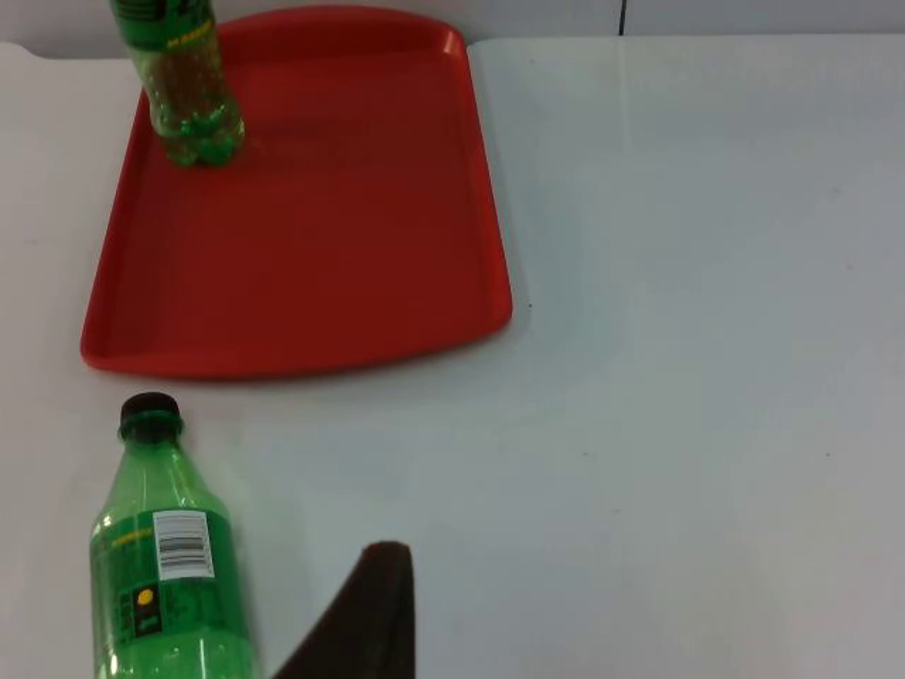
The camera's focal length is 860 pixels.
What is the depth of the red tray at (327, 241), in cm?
58.5
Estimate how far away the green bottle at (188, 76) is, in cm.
57.3
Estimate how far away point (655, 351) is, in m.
0.504
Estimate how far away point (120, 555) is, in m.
0.379
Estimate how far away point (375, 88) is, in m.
0.693
